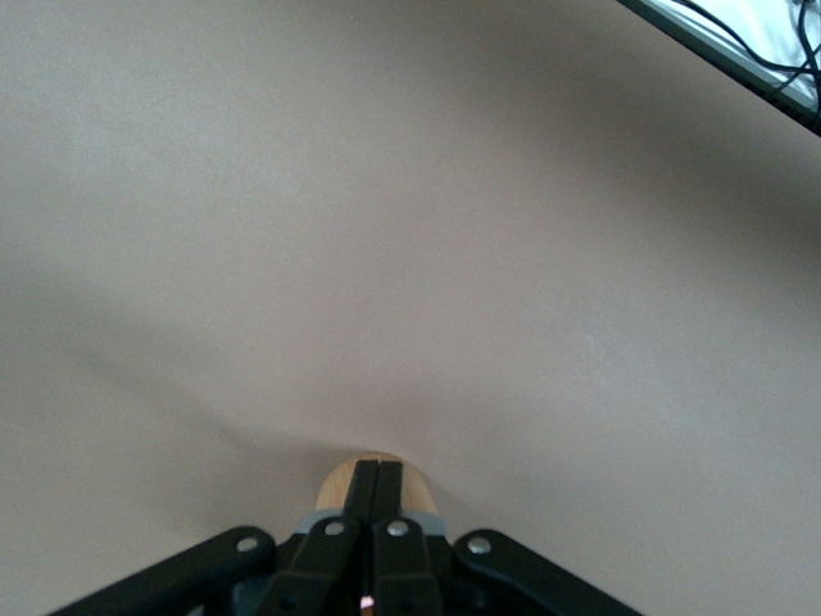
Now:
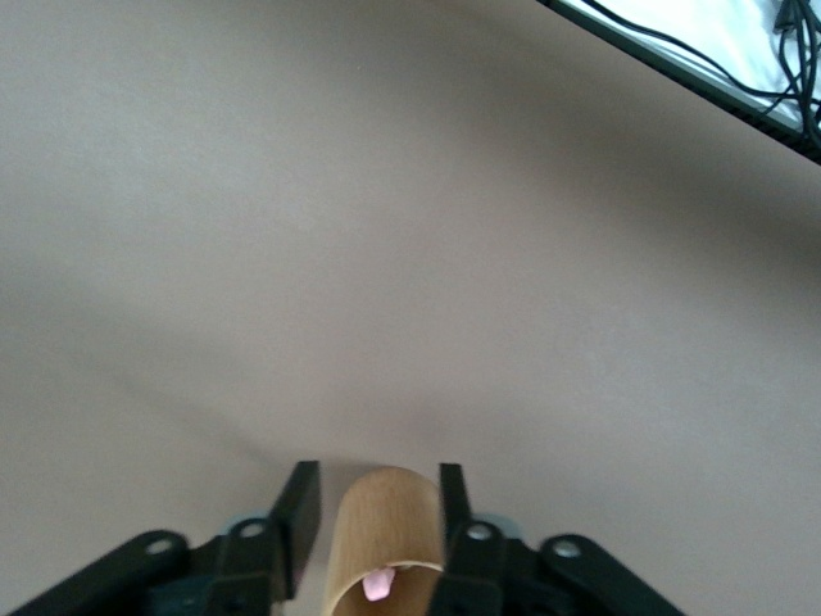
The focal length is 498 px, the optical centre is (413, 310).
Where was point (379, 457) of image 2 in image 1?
[363, 441]
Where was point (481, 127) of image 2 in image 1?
[483, 89]
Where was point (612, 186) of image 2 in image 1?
[619, 159]
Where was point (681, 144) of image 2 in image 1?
[693, 117]
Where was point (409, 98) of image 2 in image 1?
[406, 53]
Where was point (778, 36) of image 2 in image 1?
[797, 6]
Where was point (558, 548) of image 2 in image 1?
on the gripper
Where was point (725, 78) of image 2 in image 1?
[742, 50]
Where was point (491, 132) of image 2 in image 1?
[494, 95]
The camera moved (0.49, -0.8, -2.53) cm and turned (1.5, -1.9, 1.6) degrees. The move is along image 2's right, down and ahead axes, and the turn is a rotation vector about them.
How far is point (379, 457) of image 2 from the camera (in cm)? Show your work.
In image 1: (363, 441)
Lens distortion: small
Corrected for the turn = (363, 441) rotated by (-1.5, 1.9, -1.6) degrees = (383, 456)
Parallax in x = 383 - 379 = 4 px, too small to triangulate
Estimated depth: about 36.8 cm
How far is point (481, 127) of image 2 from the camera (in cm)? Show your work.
In image 1: (483, 89)
Lens distortion: small
Corrected for the turn = (483, 89) rotated by (-1.5, 1.9, -1.6) degrees = (493, 101)
Parallax in y = 101 - 127 = -26 px
Pixels from centre = 101 - 310 = -209 px
Depth = (focal length * move down - pixels from centre * move ahead) / parallax = (498 * (-0.8) - (-209) * (-2.53)) / (-26) = (-398.4 - 528.77) / (-26) = -927.17 / (-26) = 35.7 cm
